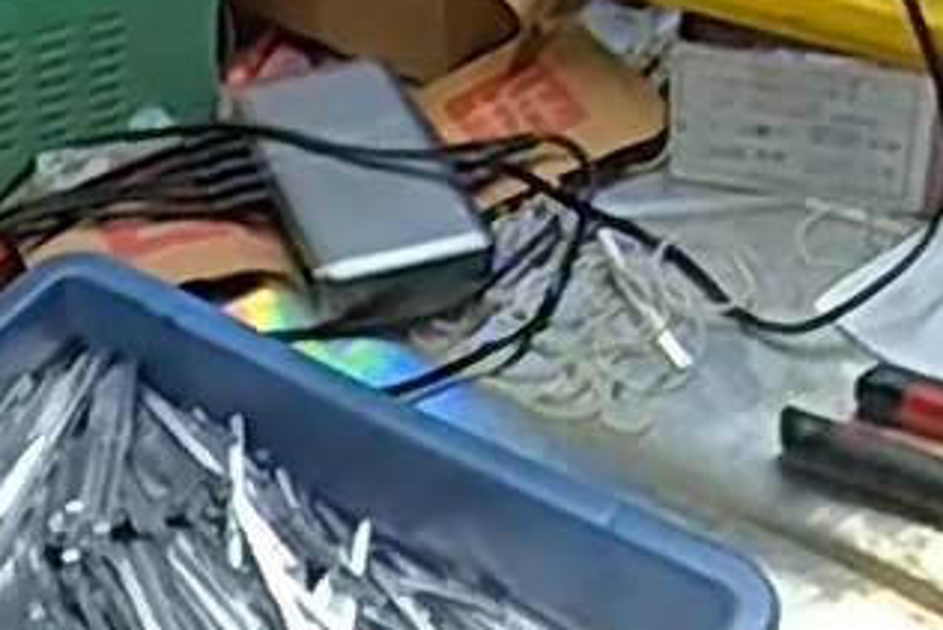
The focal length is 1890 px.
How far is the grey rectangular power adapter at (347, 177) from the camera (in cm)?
77.8
